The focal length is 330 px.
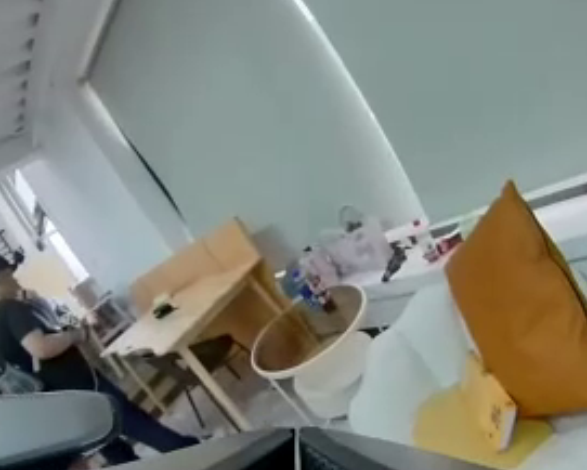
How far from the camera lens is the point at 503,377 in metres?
0.670

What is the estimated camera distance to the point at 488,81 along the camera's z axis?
3.492 ft

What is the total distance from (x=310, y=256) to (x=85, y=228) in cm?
262.8

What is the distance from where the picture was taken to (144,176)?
236.5 cm

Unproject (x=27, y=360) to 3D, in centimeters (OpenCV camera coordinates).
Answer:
(-118.9, 52.8, 114.7)

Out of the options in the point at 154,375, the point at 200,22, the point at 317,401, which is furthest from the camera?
the point at 154,375

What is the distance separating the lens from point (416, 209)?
5.105ft

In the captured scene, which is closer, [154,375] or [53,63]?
[53,63]

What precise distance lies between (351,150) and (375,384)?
1.066 metres

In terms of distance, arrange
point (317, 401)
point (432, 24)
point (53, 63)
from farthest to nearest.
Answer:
point (53, 63), point (317, 401), point (432, 24)

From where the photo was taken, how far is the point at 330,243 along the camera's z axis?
1.663 m

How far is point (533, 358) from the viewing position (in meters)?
0.584

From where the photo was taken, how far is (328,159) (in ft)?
5.378

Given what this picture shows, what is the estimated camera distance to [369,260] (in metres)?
1.626

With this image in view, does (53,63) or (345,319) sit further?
(53,63)

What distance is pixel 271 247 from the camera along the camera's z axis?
7.054ft

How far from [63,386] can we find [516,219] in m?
1.802

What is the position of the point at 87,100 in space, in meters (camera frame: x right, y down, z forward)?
(-1.556, -1.045, 2.189)

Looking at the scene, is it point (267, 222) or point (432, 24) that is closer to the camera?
point (432, 24)

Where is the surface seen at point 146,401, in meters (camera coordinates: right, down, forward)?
(-1.302, 1.434, 2.488)

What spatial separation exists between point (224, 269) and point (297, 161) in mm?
857

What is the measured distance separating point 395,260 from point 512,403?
958 millimetres

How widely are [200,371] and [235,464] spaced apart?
1580 millimetres
